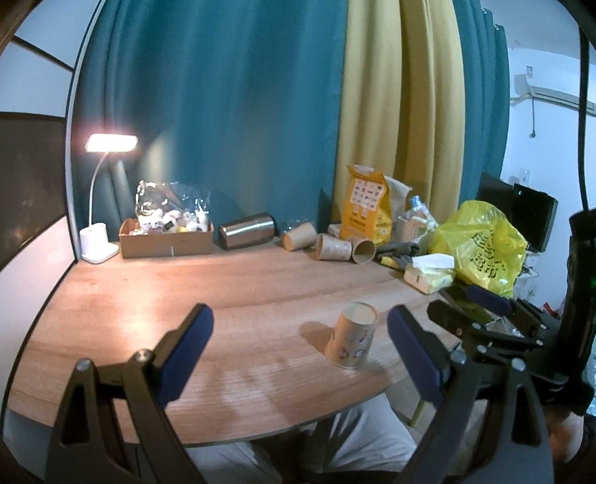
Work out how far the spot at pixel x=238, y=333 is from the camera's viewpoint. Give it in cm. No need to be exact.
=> 35
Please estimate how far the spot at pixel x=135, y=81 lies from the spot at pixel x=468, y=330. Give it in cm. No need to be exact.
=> 78
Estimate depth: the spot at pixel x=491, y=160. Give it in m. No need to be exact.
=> 1.18
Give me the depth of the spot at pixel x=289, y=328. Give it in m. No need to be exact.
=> 0.38
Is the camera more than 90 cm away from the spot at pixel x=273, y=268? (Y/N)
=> N.
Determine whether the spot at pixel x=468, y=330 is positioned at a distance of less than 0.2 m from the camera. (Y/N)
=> Y.
